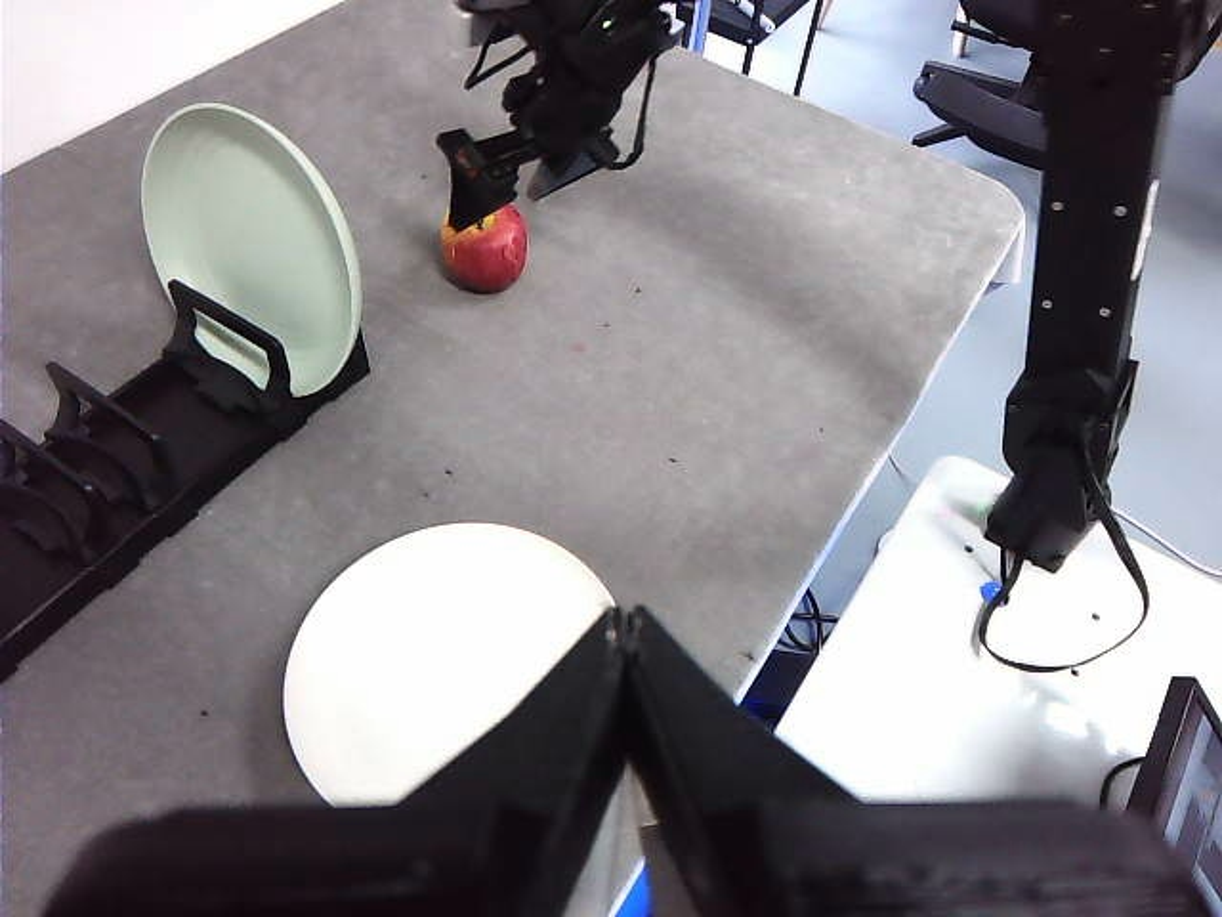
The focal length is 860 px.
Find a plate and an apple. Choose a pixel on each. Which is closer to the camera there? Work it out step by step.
Plate: pixel (243, 220), depth ≈ 60.3 cm
Apple: pixel (482, 256), depth ≈ 69.6 cm
Depths: 60.3 < 69.6
Closer to the camera: plate
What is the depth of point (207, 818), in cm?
5.7
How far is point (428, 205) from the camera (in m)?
0.796
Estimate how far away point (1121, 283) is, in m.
0.467
